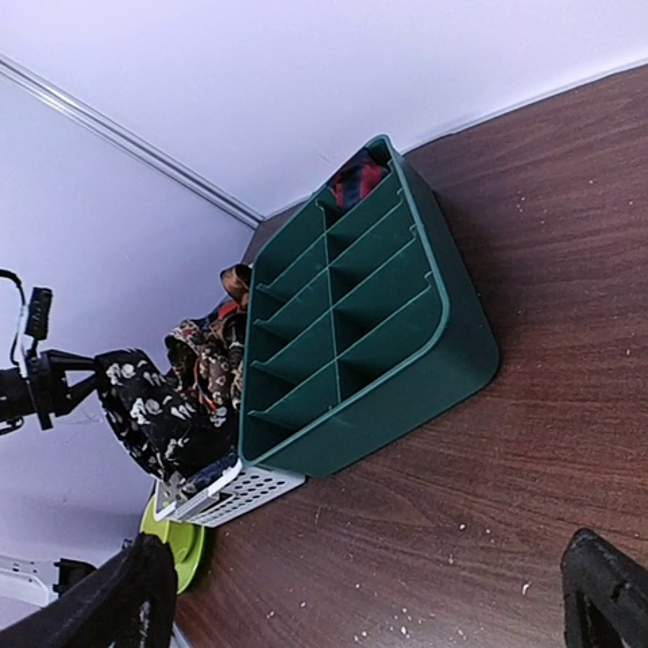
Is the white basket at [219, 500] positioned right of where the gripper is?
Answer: No
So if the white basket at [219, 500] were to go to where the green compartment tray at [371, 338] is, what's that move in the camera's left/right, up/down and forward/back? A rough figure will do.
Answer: 16cm to the right; 17cm up; 8cm back
